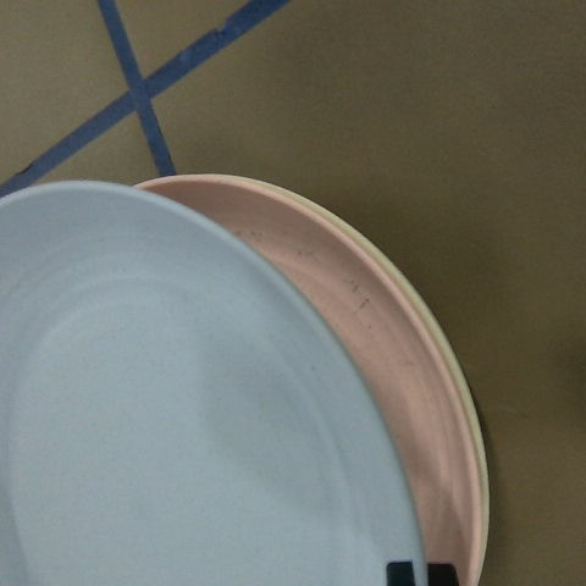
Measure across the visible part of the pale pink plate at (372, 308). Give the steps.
Real size ≈ 15.0 cm
Opposite edges: (227, 176), (487, 510)
Apparent size = √((487 − 227)² + (510 − 176)²) = 423 px
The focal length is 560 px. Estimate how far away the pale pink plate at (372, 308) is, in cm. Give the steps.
Depth = focal length × real size ÷ apparent size = 560 × 15.0 ÷ 423 = 19.9 cm
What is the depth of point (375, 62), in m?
0.21
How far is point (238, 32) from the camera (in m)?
0.23
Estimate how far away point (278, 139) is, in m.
0.23
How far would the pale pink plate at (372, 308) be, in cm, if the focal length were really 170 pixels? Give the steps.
Depth = focal length × real size ÷ apparent size = 170 × 15.0 ÷ 423 = 6.0 cm
